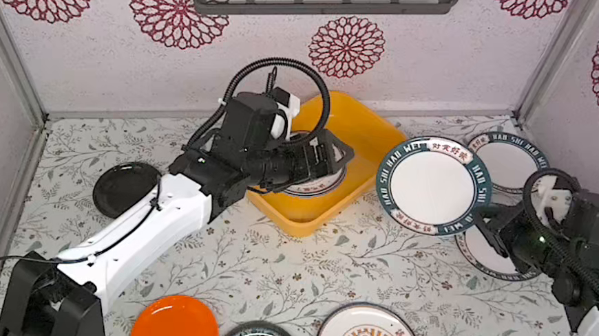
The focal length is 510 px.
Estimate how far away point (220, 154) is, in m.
0.66
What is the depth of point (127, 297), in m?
0.95
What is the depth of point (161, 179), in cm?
59.5
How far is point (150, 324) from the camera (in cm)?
90.0
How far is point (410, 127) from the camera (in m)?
1.22
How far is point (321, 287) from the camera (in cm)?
95.8
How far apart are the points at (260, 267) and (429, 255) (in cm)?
33.0
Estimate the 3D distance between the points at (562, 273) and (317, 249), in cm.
48.0
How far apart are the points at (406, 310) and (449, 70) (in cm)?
59.0
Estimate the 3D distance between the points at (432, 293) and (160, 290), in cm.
50.6
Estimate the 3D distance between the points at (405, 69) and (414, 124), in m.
0.14
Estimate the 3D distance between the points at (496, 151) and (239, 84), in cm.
78.5
